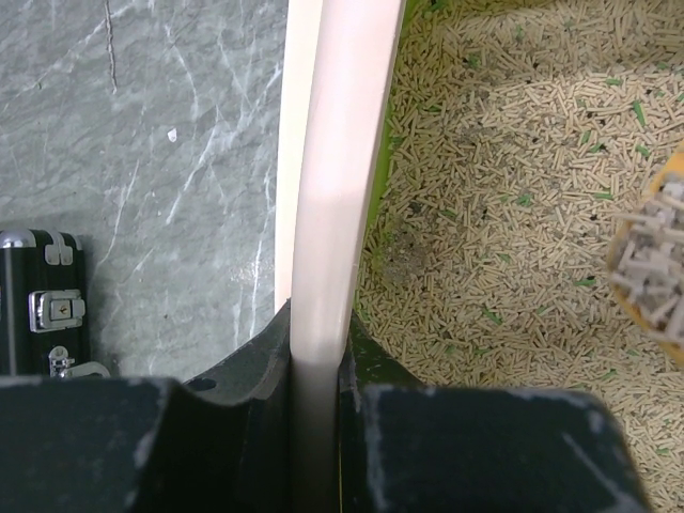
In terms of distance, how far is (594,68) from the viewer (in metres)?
0.21

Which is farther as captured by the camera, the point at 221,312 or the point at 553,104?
the point at 221,312

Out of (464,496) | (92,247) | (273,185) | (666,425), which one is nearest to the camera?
(464,496)

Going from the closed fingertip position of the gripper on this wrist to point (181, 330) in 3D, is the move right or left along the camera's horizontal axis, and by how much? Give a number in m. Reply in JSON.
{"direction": "left", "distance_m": 0.113}

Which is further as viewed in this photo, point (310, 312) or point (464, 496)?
point (310, 312)

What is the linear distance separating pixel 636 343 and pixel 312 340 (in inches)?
7.96

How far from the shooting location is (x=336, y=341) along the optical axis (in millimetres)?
90

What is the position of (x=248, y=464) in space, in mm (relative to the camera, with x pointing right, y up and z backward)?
(-11, -26, -52)

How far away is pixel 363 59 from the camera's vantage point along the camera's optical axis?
0.237 feet

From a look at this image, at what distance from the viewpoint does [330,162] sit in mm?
78

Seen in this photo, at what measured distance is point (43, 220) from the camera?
344 mm

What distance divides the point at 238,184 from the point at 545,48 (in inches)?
8.32

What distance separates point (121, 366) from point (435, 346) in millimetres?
243

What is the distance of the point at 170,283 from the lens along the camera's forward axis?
1.038 ft

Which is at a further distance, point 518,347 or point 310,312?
point 518,347

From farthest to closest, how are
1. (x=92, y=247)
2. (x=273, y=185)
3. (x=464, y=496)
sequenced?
(x=92, y=247) → (x=273, y=185) → (x=464, y=496)

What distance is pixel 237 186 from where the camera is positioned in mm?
309

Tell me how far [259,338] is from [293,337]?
0.053 feet

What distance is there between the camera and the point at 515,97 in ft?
0.73

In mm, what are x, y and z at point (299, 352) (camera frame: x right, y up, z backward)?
(-9, -20, -91)

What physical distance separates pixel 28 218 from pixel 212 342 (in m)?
0.20

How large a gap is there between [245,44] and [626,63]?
0.815 feet

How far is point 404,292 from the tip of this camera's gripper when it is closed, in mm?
97

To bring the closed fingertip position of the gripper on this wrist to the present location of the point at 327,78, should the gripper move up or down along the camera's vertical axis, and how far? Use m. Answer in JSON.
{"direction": "up", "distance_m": 0.050}

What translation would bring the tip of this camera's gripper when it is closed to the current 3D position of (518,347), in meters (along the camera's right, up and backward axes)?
(0.101, -0.029, -0.072)

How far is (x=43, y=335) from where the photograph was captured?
281 millimetres

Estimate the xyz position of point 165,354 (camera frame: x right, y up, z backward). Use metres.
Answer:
(-0.132, -0.072, -0.314)
